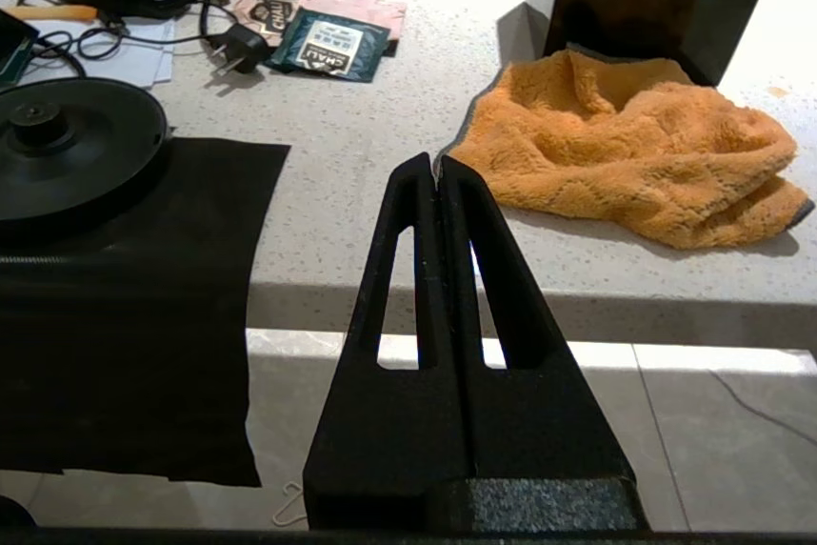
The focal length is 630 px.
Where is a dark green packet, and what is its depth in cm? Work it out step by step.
Position in the image: (331, 46)
Edges: (283, 37), (380, 58)
Apparent size = √((380 - 283)² + (58 - 37)²) = 99 px
Real size ≈ 7.4 cm
Depth = focal length × real size / apparent size = 630 × 7.4 / 99 = 47.1 cm
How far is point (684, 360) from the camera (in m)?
1.278
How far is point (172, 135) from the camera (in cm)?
39.3
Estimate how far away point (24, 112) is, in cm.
35.1
